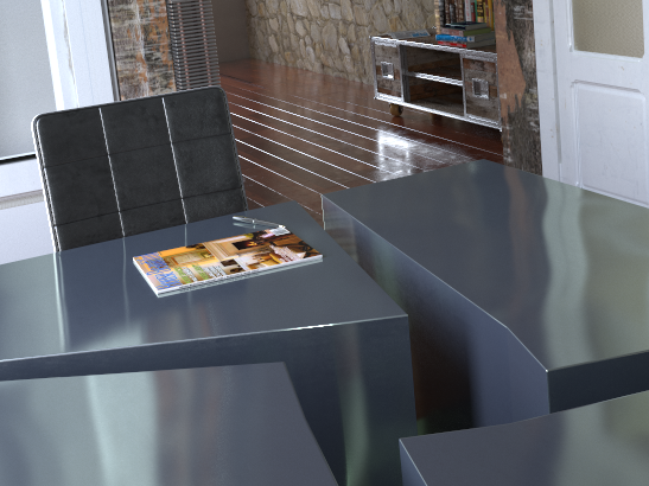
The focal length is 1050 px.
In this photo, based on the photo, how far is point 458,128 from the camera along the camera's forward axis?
5.97 m

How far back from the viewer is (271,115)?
6.91 m

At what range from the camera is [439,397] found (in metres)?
1.88

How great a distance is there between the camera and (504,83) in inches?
157

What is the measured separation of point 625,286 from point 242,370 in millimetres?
615

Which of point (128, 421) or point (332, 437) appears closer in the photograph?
point (128, 421)

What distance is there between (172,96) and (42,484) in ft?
3.94

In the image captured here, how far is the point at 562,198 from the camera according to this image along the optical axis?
2144mm

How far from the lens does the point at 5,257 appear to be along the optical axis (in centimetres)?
280

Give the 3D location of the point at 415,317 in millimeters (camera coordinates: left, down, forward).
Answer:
(-164, 131, 1917)

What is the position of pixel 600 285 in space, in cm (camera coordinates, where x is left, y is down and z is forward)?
(-44, 7, 167)

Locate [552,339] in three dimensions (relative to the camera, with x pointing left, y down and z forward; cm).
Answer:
(-32, 13, 150)

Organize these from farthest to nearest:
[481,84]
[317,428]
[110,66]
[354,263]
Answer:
[481,84]
[110,66]
[354,263]
[317,428]

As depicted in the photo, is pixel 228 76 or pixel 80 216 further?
pixel 228 76

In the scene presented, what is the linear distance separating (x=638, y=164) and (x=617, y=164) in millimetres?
107

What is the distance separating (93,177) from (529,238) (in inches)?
36.5

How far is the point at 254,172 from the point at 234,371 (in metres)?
3.97

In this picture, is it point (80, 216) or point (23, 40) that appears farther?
point (23, 40)

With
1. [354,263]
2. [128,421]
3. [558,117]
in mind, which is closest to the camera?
[128,421]

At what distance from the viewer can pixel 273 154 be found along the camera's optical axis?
228 inches

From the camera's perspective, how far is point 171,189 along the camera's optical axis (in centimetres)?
231

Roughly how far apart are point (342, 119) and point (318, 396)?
4.99 m

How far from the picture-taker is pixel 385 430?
169 cm
